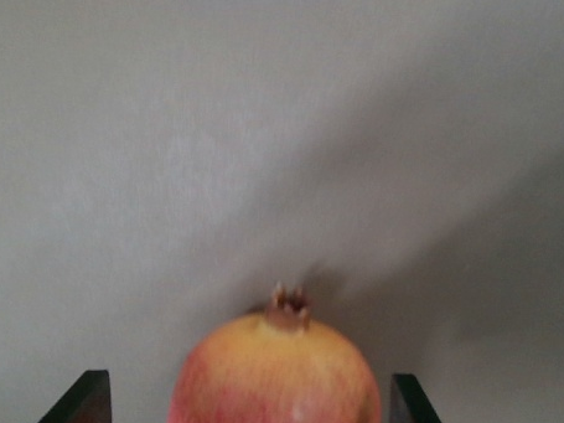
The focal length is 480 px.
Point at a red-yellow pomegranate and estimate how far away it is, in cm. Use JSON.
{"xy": [273, 422], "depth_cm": 13.7}
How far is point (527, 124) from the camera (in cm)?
17.8
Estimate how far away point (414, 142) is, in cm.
18.5
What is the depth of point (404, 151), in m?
0.19
